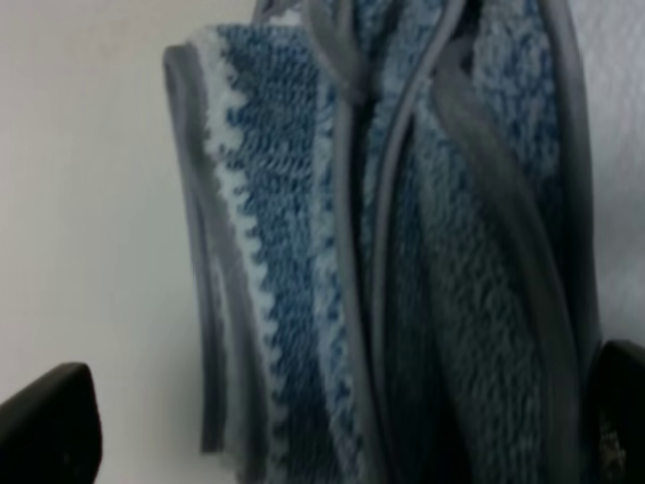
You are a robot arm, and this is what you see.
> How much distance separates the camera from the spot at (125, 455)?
About 20.8 cm.
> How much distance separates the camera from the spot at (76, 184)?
About 20.4 cm.
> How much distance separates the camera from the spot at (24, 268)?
About 20.0 cm.
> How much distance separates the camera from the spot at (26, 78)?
About 19.9 cm.
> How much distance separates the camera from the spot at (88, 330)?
About 20.6 cm.
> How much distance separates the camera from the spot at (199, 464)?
About 21.3 cm.
